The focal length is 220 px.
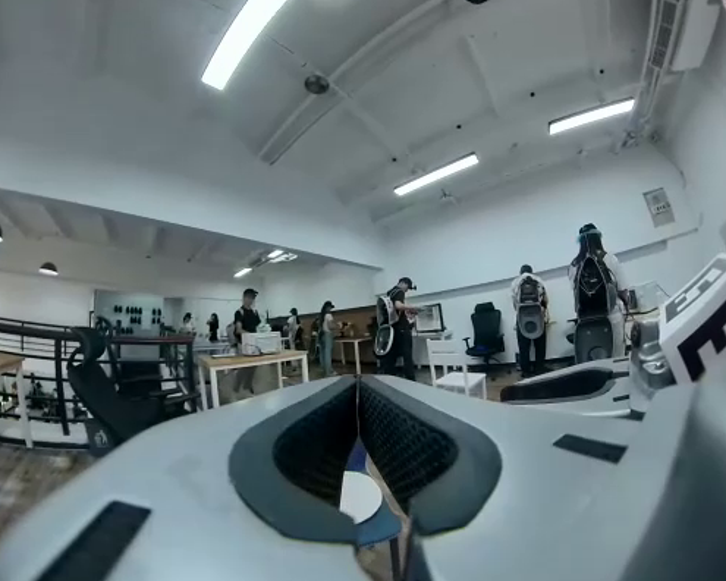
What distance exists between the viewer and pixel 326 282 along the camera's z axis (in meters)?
5.720

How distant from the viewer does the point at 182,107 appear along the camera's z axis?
1504mm

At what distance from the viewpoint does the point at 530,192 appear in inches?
113.65

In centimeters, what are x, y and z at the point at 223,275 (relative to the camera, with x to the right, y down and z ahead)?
(-360.1, -34.2, 511.1)

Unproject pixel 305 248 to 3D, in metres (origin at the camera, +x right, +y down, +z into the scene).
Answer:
(-0.791, -0.573, 2.949)

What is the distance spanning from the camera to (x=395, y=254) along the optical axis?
173.95 inches

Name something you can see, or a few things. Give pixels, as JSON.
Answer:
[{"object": "cushion", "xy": [357, 496]}]

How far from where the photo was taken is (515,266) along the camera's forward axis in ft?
10.225

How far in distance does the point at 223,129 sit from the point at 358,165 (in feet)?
6.348

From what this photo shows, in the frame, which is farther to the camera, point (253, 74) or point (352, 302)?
point (352, 302)

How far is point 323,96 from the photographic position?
177.7 centimetres

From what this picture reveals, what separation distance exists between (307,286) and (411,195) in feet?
11.938

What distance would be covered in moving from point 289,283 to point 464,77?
18.334 ft

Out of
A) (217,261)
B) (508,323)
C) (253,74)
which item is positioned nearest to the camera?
(253,74)

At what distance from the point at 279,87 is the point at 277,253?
3.569m

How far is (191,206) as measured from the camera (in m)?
1.786

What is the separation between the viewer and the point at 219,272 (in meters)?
5.071

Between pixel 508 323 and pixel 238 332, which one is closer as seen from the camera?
pixel 238 332
